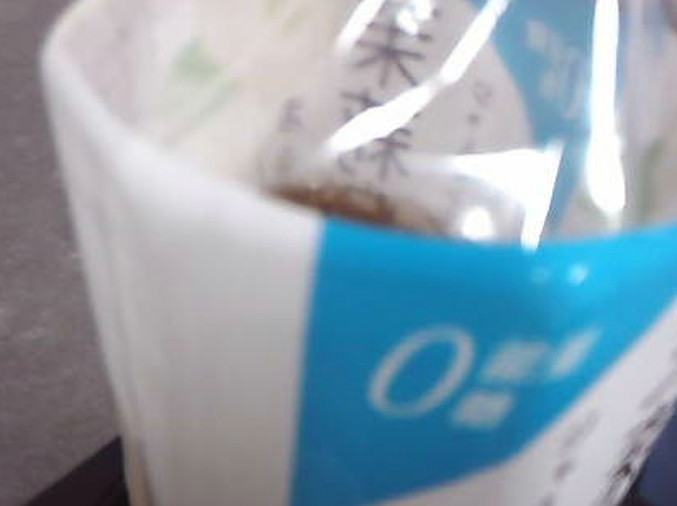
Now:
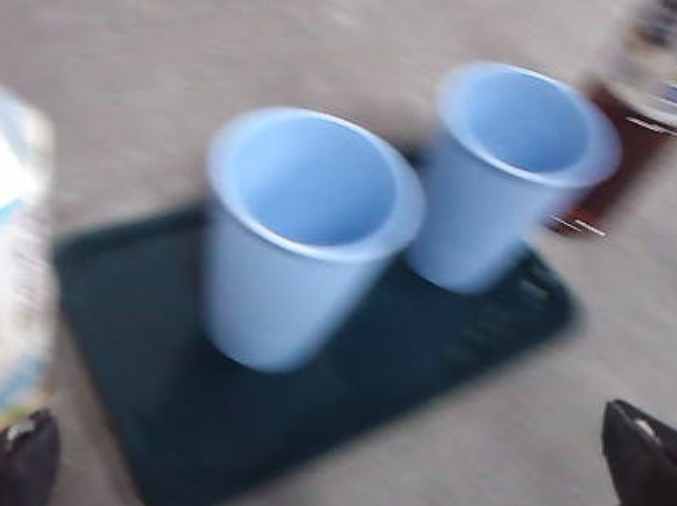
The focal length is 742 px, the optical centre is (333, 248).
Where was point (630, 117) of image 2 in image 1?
out of view
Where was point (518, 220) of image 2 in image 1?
out of view
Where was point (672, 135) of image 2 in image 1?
out of view
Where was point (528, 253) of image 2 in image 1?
out of view
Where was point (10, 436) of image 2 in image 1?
on the gripper
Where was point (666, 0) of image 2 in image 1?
out of view
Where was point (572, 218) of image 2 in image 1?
out of view
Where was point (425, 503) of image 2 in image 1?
out of view
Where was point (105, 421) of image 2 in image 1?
out of view
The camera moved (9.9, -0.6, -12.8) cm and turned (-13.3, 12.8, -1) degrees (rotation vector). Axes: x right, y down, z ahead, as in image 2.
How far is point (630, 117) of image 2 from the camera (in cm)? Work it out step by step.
In image 1: out of view, so can't triangulate
Estimated depth ≈ 40.9 cm
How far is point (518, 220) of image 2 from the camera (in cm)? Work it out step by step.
In image 1: out of view, so can't triangulate
Estimated depth ≈ 36.9 cm
